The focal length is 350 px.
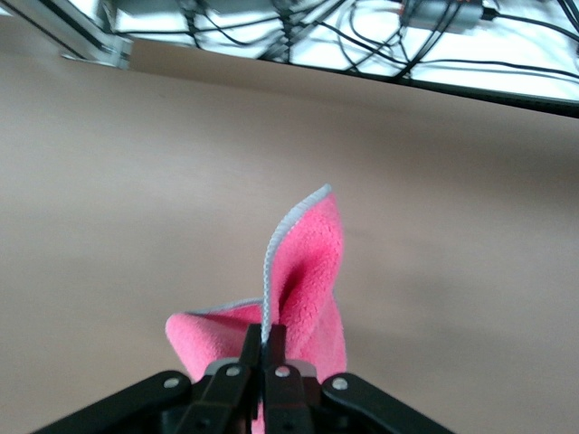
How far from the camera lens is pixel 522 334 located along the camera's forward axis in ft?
1.387

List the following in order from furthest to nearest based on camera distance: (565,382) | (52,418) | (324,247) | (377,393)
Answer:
(52,418) > (565,382) > (324,247) > (377,393)

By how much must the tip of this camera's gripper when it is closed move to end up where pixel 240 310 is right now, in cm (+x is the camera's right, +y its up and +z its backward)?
(-1.4, 1.5, -0.8)

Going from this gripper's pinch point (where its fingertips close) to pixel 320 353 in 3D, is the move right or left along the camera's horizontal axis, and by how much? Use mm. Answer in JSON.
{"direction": "right", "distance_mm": 24}

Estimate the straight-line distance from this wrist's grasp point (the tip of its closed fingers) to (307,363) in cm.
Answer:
3.6

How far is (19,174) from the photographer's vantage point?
46.8 cm

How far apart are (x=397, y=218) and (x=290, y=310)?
31.6cm

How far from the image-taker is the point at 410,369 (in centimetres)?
42.9

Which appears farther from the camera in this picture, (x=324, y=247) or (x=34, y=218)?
(x=34, y=218)

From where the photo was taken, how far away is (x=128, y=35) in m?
0.463

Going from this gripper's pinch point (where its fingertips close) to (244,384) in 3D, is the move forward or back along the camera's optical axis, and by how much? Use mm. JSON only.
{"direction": "back", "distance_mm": 53}

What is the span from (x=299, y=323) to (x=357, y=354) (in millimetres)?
321

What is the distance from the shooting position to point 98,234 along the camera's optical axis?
46.0cm

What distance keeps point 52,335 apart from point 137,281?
13.8cm

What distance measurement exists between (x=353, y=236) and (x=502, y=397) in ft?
0.873

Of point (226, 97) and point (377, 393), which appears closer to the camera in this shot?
point (377, 393)

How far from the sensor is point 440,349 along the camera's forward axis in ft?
1.403

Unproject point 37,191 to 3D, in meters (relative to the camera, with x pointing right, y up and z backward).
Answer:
(-0.342, 0.037, -0.466)

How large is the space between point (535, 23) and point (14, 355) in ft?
2.603

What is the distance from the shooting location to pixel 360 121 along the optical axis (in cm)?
44.1

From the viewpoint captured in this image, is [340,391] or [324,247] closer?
[340,391]

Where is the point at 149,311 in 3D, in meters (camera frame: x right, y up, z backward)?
(-0.185, -0.121, -0.453)

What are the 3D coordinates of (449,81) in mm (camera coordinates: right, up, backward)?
(197, 171, -435)

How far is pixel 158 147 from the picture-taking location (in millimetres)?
457

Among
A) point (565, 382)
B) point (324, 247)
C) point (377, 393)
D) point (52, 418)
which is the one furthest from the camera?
point (52, 418)

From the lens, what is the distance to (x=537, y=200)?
0.426m

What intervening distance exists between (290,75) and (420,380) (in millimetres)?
415
